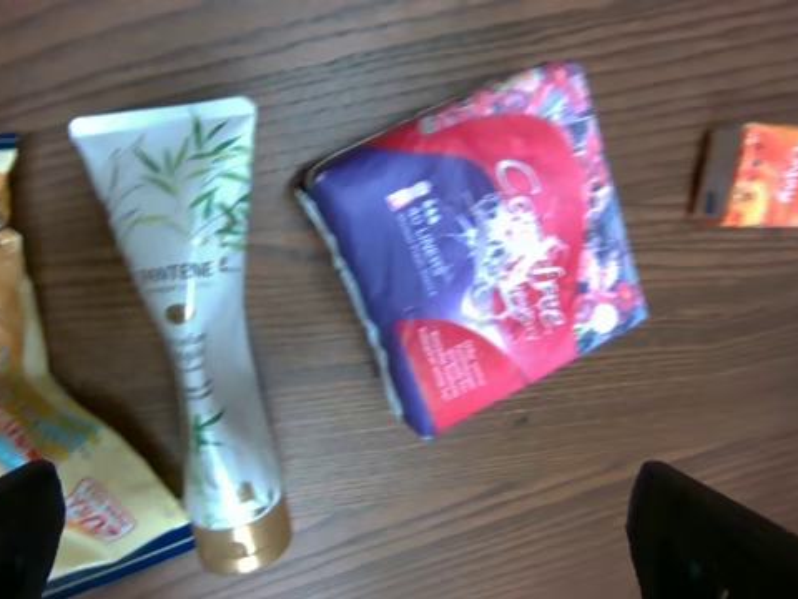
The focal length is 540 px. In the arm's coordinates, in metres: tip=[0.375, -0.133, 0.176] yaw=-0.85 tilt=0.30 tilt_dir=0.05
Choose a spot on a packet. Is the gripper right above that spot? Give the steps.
Packet: pixel (461, 208)
Going straight down, the gripper lands at: (265, 287)
Gap right in the image ≈ 0.073 m
Gap up in the image ≈ 0.042 m
Image right, in the arm's axes = (cos(yaw), sin(yaw)) = (cos(-0.85), sin(-0.85)) = (0.660, -0.751)
Image up, in the arm's axes = (-sin(yaw), cos(yaw)) = (0.751, 0.660)
Move = gap right · image right + gap up · image up = 0.073 · (0.660, -0.751) + 0.042 · (0.751, 0.660) = (0.080, -0.027) m
Goal = tip + move = (0.375, -0.133) + (0.080, -0.027) = (0.455, -0.160) m
Length of the move = √(0.080² + (-0.027)²) = 0.084 m
Lined up (within 0.02 m)? 0.084 ≥ 0.02, so no
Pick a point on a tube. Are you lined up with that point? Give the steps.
Tube: pixel (165, 155)
Going straight down, the gripper lands at: (265, 287)
Gap right in the image ≈ -0.042 m
Gap up in the image ≈ 0.062 m
Image right, in the arm's axes = (cos(yaw), sin(yaw)) = (cos(-0.85), sin(-0.85)) = (0.660, -0.751)
Image up, in the arm's axes = (-sin(yaw), cos(yaw)) = (0.751, 0.660)
Move = gap right · image right + gap up · image up = -0.042 · (0.660, -0.751) + 0.062 · (0.751, 0.660) = (0.019, 0.072) m
Goal = tip + move = (0.375, -0.133) + (0.019, 0.072) = (0.394, -0.061) m
Length of the move = √(0.019² + 0.072²) = 0.074 m
Lined up (within 0.02 m)? 0.074 ≥ 0.02, so no
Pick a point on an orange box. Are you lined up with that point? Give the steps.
Orange box: pixel (783, 168)
Going straight down, the gripper lands at: (265, 287)
Gap right in the image ≈ 0.265 m
Gap up in the image ≈ 0.062 m
Image right, in the arm's axes = (cos(yaw), sin(yaw)) = (cos(-0.85), sin(-0.85)) = (0.660, -0.751)
Image up, in the arm's axes = (-sin(yaw), cos(yaw)) = (0.751, 0.660)
Move = gap right · image right + gap up · image up = 0.265 · (0.660, -0.751) + 0.062 · (0.751, 0.660) = (0.221, -0.158) m
Goal = tip + move = (0.375, -0.133) + (0.221, -0.158) = (0.596, -0.291) m
Length of the move = √(0.221² + (-0.158)²) = 0.272 m
Lined up (within 0.02 m)? 0.272 ≥ 0.02, so no
